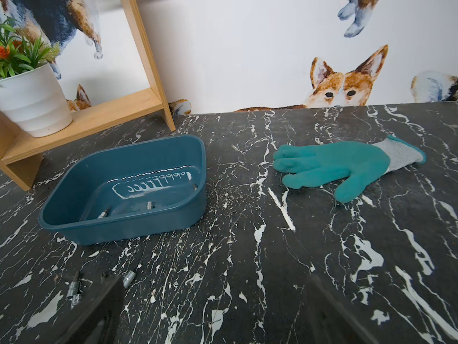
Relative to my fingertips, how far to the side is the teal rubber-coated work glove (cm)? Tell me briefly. Should be 22.2 centimetres right.
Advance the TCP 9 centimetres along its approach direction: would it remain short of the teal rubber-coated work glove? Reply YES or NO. YES.
